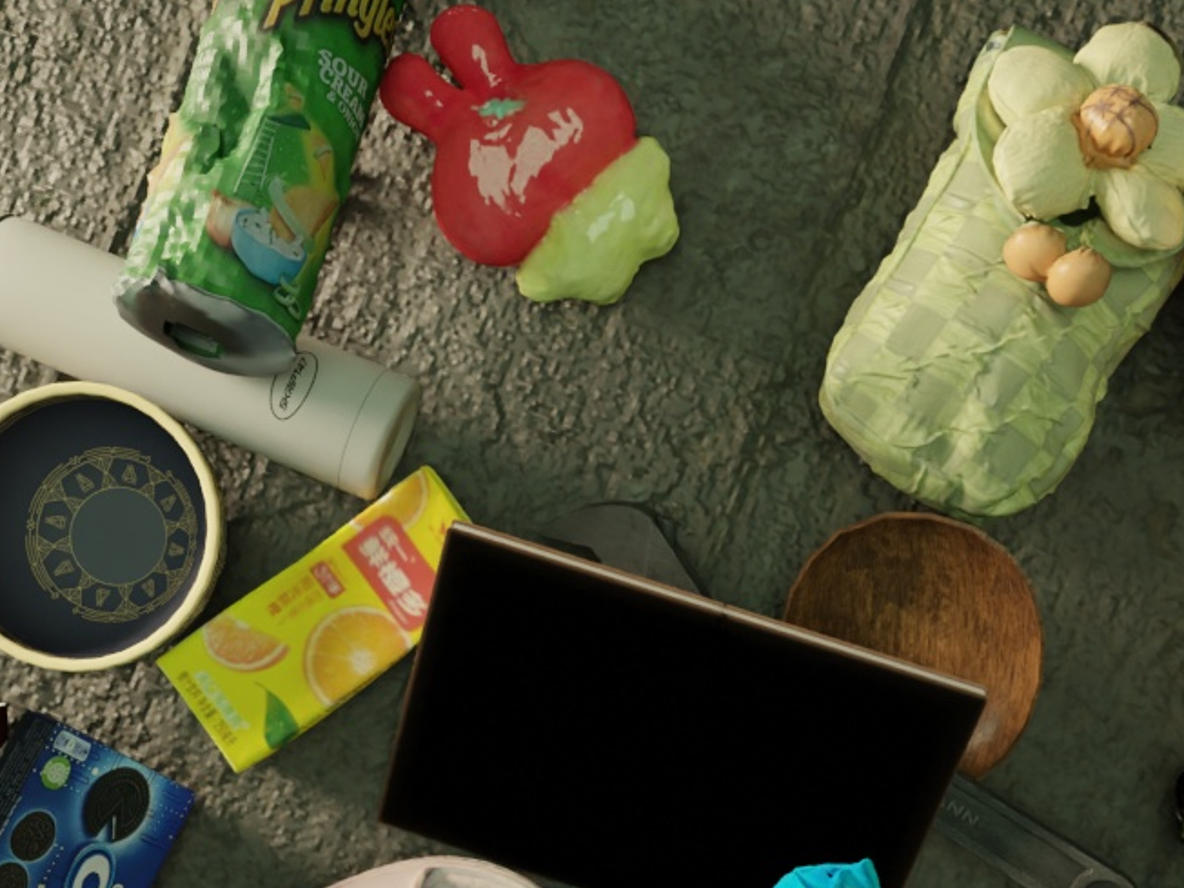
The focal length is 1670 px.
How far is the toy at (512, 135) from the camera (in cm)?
67.1
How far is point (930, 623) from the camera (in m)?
0.648
